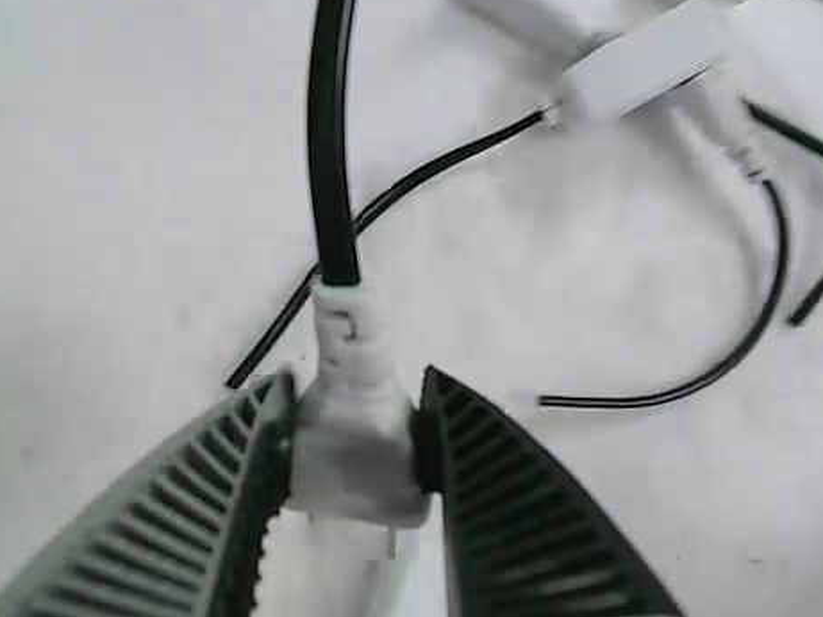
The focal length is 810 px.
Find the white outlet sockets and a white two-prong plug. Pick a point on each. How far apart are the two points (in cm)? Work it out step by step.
White outlet sockets: pixel (647, 61), depth ≈ 22.9 cm
White two-prong plug: pixel (357, 434), depth ≈ 11.8 cm
Gap across the image ≈ 11.4 cm
Depth gap = 22.9 − 11.8 = 11.1 cm
Distance = √(gap across the image² + depth gap²) = √(11.4² + 11.1²) = 15.9 cm
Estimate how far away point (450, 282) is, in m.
0.230
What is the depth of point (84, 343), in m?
0.222
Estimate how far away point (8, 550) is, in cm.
21.1
